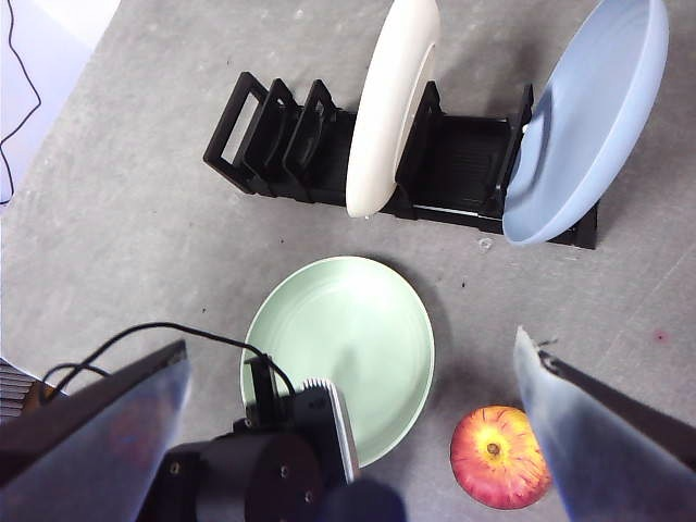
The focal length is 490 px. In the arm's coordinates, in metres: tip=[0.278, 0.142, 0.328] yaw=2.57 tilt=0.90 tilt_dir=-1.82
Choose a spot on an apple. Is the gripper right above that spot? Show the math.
Apple: pixel (496, 459)
Going straight down, the gripper lands at: (487, 447)
Error right in the image ~ 0.005 m
Error up in the image ~ -0.008 m
Image right, in the arm's axes = (cos(yaw), sin(yaw)) = (cos(2.57), sin(2.57)) = (-0.841, 0.541)
Image up, in the arm's axes = (-sin(yaw), cos(yaw)) = (-0.541, -0.841)
Move = error right * image right + error up * image up = 0.005 * (-0.841, 0.541) + (-0.008) * (-0.541, -0.841) = (0.000, 0.009) m
New position = tip + move = (0.278, 0.142) + (0.000, 0.009) = (0.278, 0.151) m
Length of the move = sqrt(0.000**2 + 0.009**2) = 0.009 m
Lined up (within 0.02 m)? 0.009 < 0.02, so yes
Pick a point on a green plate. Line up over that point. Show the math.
Green plate: pixel (344, 321)
Going straight down, the gripper lands at: (487, 447)
Error right in the image ~ -0.134 m
Error up in the image ~ 0.128 m
Image right, in the arm's axes = (cos(yaw), sin(yaw)) = (cos(2.57), sin(2.57)) = (-0.841, 0.541)
Image up, in the arm's axes = (-sin(yaw), cos(yaw)) = (-0.541, -0.841)
Move = error right * image right + error up * image up = -0.134 * (-0.841, 0.541) + 0.128 * (-0.541, -0.841) = (0.043, -0.180) m
New position = tip + move = (0.278, 0.142) + (0.043, -0.180) = (0.321, -0.038) m
Length of the move = sqrt(0.043**2 + (-0.180)**2) = 0.185 m
Lined up before the move (within 0.02 m)? 0.185 >= 0.02, so no
